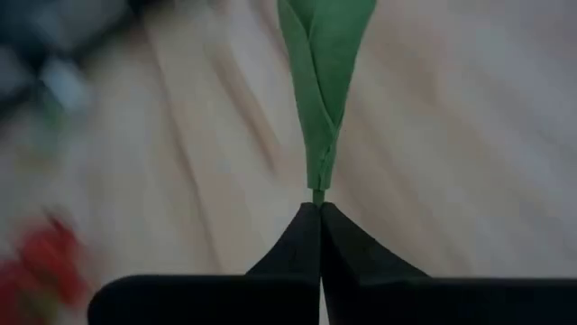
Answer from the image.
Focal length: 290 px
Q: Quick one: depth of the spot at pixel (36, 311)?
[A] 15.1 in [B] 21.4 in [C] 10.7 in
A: C
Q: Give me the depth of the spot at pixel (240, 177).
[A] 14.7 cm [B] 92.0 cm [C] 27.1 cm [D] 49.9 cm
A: C
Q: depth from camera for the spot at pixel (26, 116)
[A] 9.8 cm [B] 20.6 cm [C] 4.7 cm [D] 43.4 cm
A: D
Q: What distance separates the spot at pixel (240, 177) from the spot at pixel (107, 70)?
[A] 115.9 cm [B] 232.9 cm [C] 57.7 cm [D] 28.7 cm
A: D
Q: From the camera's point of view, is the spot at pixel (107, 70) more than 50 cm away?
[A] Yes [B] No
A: B
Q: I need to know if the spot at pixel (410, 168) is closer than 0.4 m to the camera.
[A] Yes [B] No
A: A
